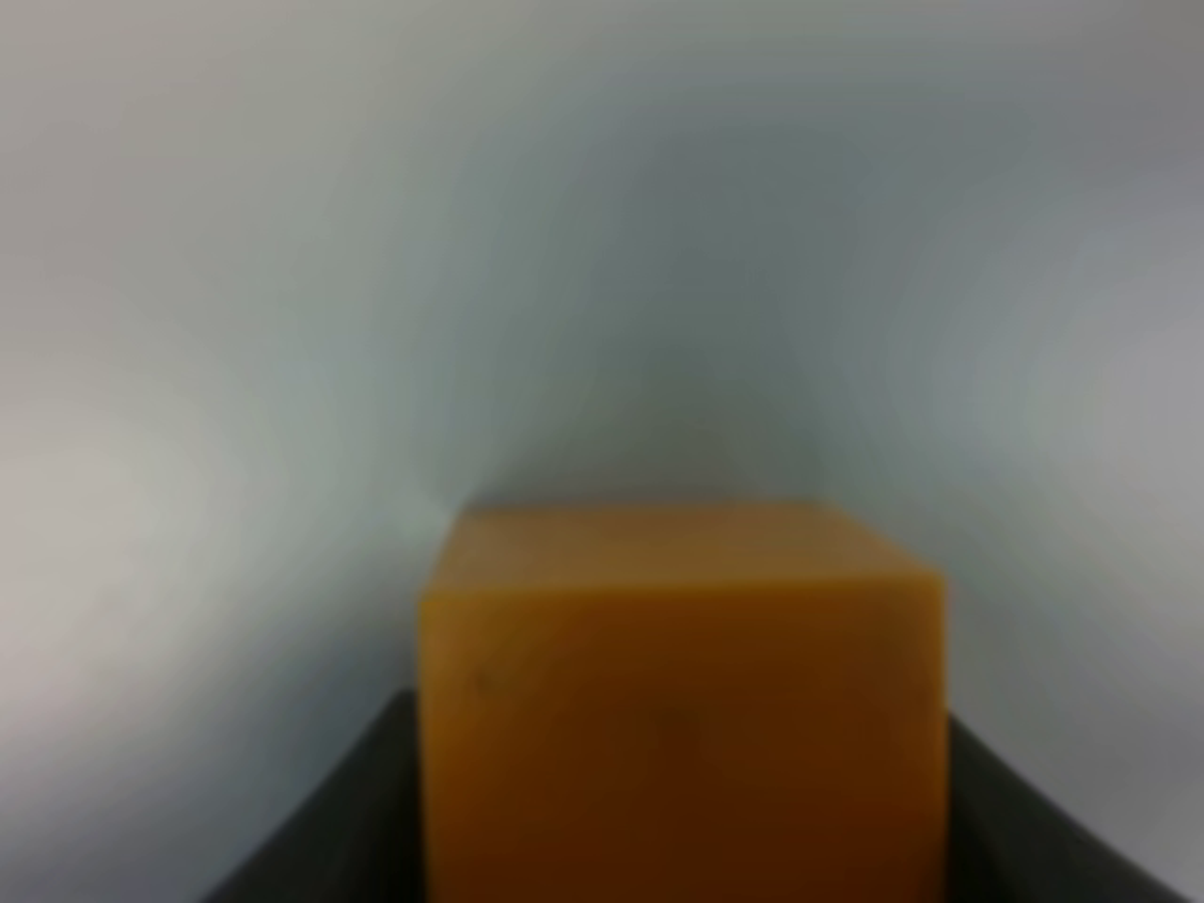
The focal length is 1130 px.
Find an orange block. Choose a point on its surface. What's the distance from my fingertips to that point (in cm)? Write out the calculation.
Where the fingertips would meet: pixel (642, 750), depth ≈ 12.0 cm
Orange block: pixel (678, 680), depth ≈ 9.4 cm
Forward = object depth - fingertip depth = 9.4 - 12.0 = -2.6 cm
Right of the fingertips ≈ 0.2 cm
Down from the fingertips ≈ -1.2 cm
Total distance = √(forward² + right² + down²) = √((-2.6)² + 0.2² + (-1.2)²) = 2.9 cm
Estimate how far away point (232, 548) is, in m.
0.11
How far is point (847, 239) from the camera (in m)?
0.13
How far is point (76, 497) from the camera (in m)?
0.11
